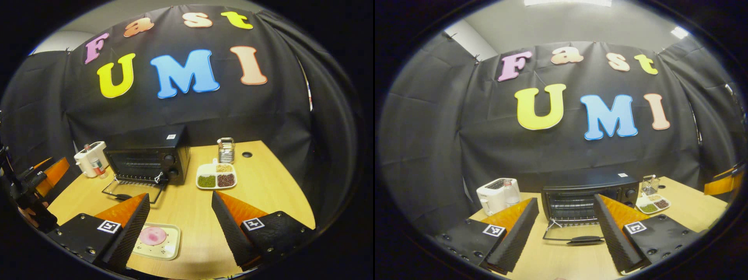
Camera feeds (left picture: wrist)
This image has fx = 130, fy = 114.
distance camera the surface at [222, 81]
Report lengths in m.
0.522 m
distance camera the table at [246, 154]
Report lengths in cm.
57.2 cm
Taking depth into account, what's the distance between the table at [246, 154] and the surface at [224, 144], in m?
0.146 m
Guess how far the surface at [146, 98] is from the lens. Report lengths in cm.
60.1 cm
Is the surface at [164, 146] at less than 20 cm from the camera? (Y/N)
N
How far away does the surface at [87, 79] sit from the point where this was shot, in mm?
559 mm
